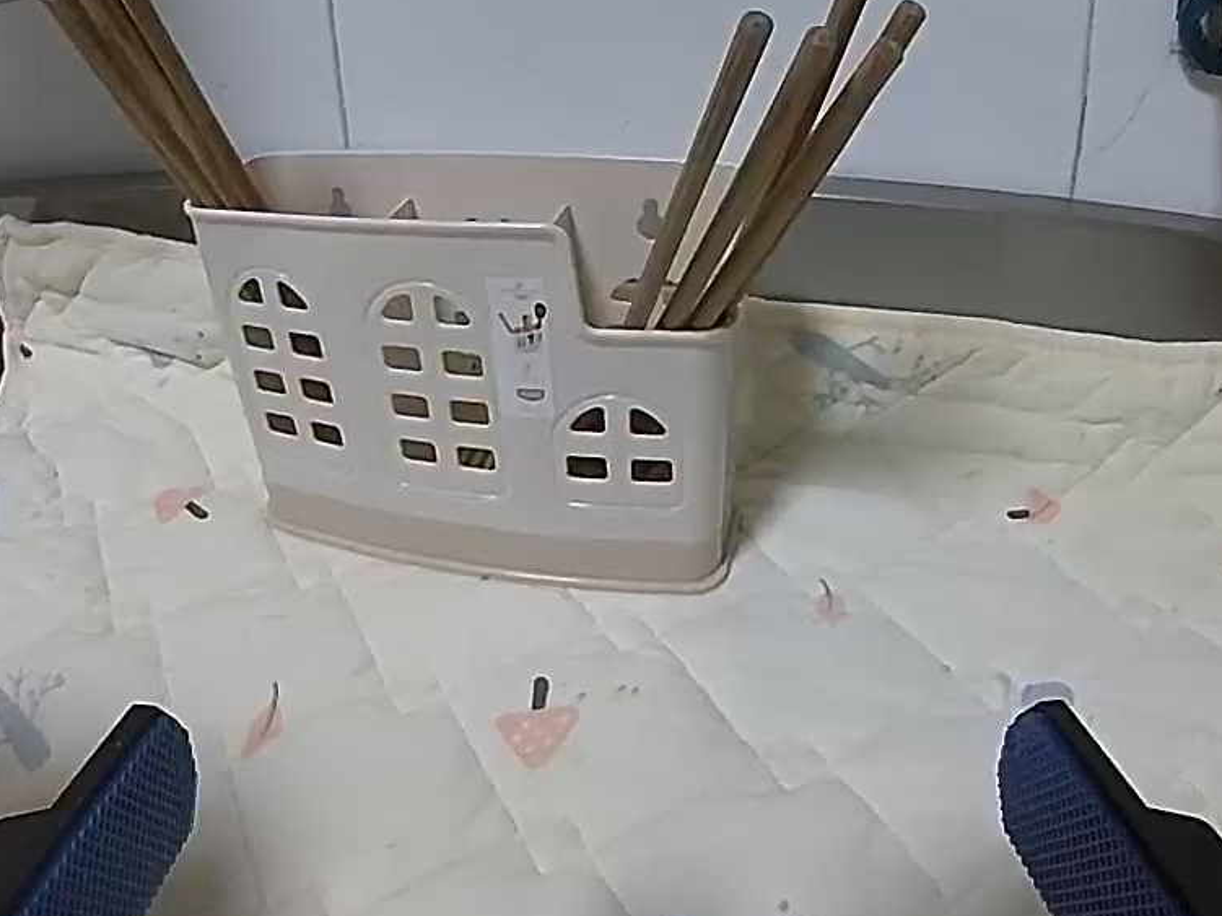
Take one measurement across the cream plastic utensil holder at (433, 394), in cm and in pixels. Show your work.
Real size ≈ 15.3 cm
Edges: (456, 566), (465, 158)
Size in the image = sqrt((465 - 456)^2 + (566 - 158)^2) = 408 px
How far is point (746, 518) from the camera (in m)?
0.397
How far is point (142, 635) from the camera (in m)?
0.349
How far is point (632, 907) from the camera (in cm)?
25.3
